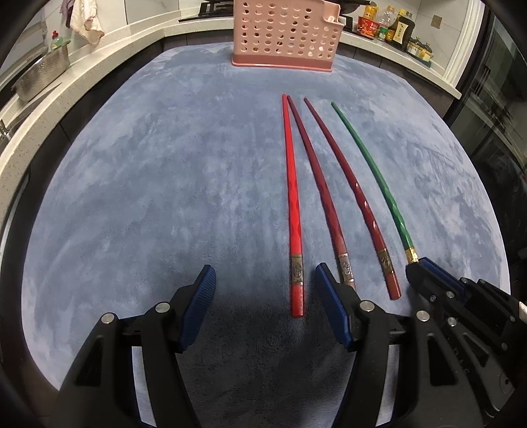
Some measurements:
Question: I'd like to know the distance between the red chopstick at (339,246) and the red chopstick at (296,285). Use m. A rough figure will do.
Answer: 0.04

